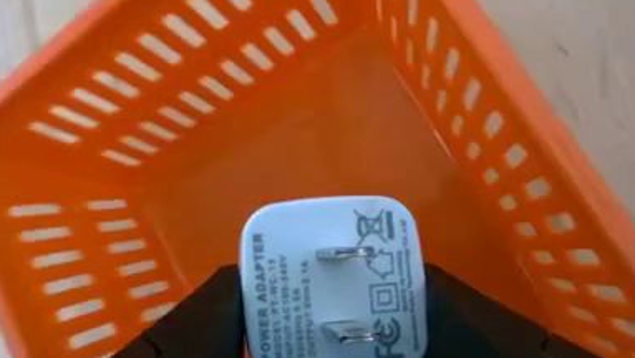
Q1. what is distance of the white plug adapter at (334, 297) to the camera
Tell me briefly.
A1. Somewhere near 94mm.

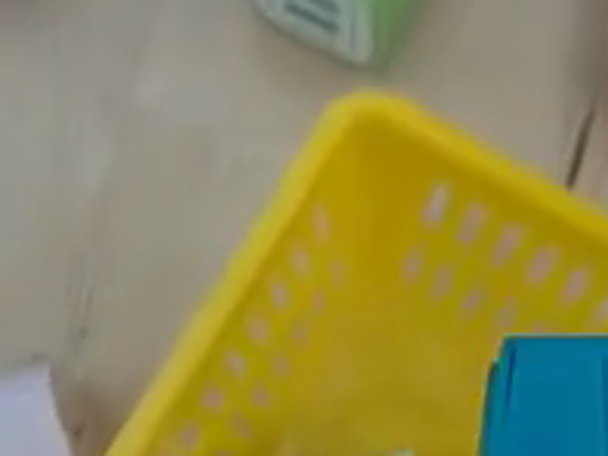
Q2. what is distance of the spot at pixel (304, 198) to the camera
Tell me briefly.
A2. Somewhere near 159mm.

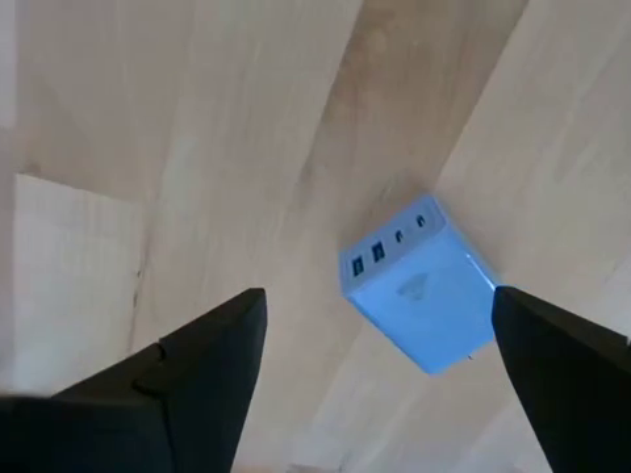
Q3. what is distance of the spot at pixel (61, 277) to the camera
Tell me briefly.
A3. Somewhere near 175mm.

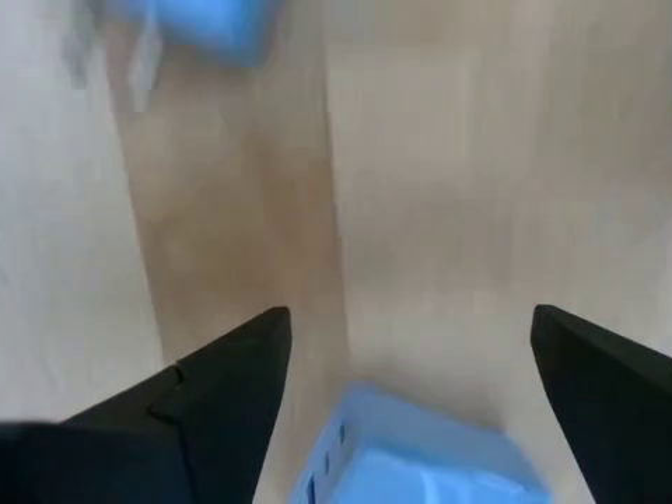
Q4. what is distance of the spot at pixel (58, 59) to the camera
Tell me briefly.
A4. Somewhere near 102mm.

